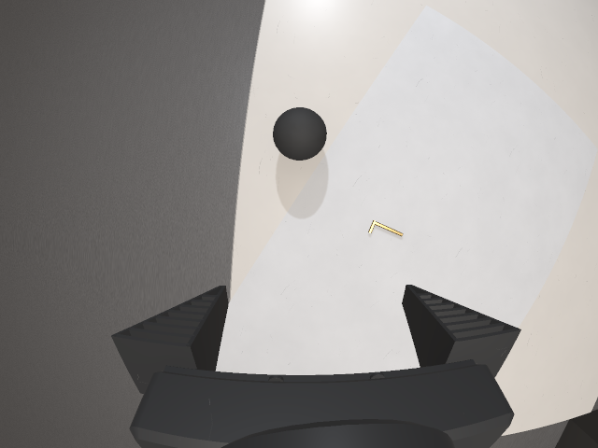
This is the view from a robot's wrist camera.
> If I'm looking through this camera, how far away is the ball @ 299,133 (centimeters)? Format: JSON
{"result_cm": 28.7}
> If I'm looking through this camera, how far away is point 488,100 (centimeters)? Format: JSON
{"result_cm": 31.9}
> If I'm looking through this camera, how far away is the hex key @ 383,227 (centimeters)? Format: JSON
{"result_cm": 33.4}
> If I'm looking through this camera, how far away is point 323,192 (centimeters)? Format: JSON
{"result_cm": 34.3}
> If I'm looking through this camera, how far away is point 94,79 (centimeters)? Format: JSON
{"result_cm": 118.9}
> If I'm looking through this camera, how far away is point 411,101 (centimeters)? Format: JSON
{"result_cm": 33.0}
